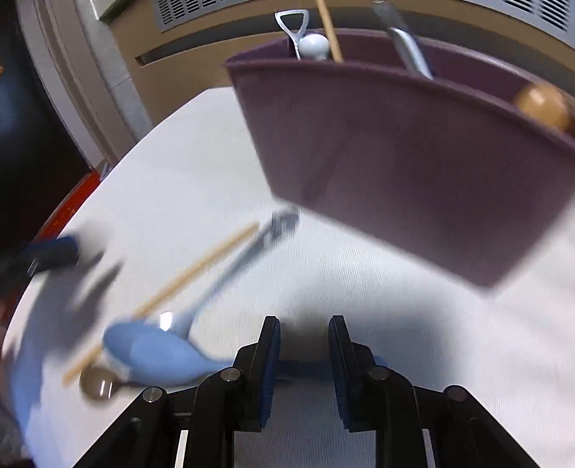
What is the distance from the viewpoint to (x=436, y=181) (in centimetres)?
9.1

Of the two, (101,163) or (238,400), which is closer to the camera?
(238,400)

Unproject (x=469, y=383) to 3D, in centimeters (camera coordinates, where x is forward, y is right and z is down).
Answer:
(8.7, 8.8, 7.1)

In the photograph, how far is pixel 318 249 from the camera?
0.503 ft

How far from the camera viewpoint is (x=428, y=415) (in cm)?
5.5

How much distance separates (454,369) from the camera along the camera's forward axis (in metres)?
0.09

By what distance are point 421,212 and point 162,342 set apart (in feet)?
0.47

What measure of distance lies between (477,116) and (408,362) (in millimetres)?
108

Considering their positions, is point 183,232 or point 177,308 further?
point 183,232

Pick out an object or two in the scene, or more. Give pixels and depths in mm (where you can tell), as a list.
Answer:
- wooden stick handle (325, 15)
- grey handle (407, 49): 79 mm
- pale blue spoon (157, 356): 113 mm
- small dark spoon bowl (95, 383): 119 mm
- white knob (314, 45): 129 mm

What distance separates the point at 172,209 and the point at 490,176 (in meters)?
0.21

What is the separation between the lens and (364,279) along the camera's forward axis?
0.14 metres

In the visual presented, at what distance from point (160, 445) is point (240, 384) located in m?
0.03

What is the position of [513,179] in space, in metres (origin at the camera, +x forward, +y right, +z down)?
(0.065, 0.079, -0.022)

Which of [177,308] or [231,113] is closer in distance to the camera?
[177,308]

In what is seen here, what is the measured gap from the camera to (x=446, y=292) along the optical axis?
12.0 cm

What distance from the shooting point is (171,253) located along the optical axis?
174mm

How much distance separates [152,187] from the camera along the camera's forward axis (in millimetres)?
233
